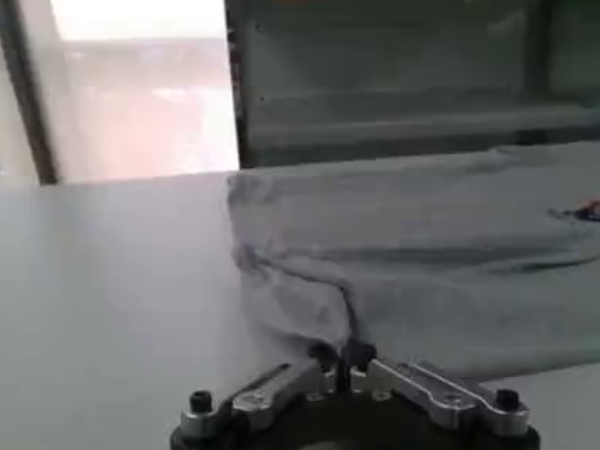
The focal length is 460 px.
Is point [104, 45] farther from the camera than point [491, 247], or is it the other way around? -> Point [104, 45]
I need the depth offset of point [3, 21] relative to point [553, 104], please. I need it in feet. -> Approximately 0.7 feet
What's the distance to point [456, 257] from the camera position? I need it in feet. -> Approximately 1.1 feet
